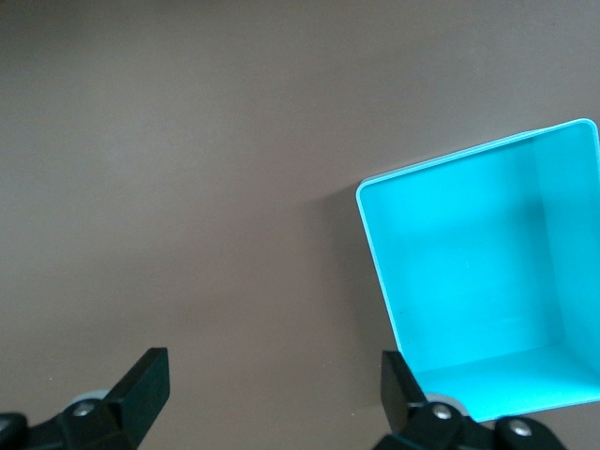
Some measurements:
### The turquoise bin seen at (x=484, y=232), relative to the gripper: left side or right side?
A: left
B: right
B: right

### How far ahead, along the approach direction, is the turquoise bin from the gripper fingers?
A: 22.1 centimeters
B: 31.6 centimeters
B: 31.6 centimeters

### How far up or down in the gripper frame must the TCP shift to be aligned with the turquoise bin? Report lengths in centimetres.
up: 1.6 centimeters

